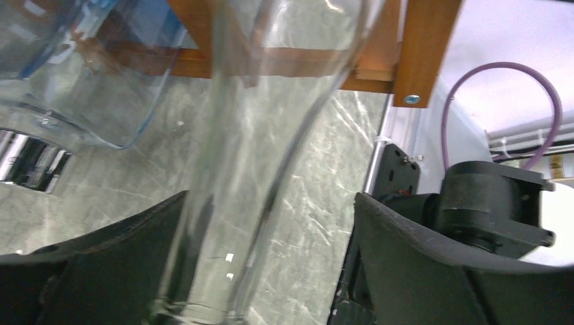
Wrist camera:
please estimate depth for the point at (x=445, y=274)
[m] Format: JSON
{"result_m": 0.066}
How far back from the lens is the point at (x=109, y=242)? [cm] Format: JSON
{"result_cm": 8.1}
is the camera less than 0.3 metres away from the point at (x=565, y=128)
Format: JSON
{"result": false}
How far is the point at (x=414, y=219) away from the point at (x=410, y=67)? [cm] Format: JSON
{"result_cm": 19.5}
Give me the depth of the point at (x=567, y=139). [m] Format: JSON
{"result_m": 0.469}
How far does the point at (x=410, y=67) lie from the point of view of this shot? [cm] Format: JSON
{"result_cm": 14.0}
